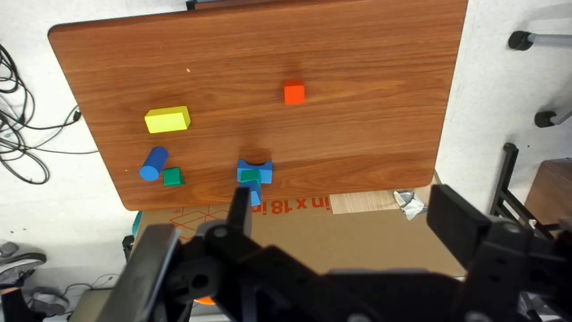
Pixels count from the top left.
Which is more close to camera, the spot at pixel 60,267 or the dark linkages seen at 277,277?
The dark linkages seen at 277,277, it seems.
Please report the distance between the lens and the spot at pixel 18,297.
I'd say 168.9 cm.
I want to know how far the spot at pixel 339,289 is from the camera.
Estimated at 7.9 cm.
